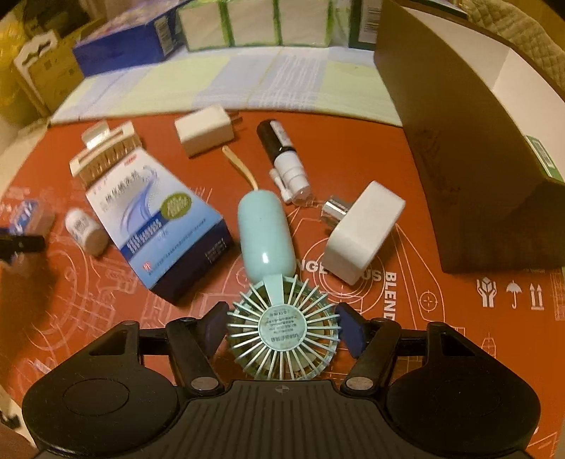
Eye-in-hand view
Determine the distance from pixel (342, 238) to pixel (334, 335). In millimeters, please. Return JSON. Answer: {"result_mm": 52}
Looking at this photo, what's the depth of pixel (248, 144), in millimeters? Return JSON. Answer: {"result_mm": 241}
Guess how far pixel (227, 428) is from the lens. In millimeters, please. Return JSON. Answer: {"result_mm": 43}
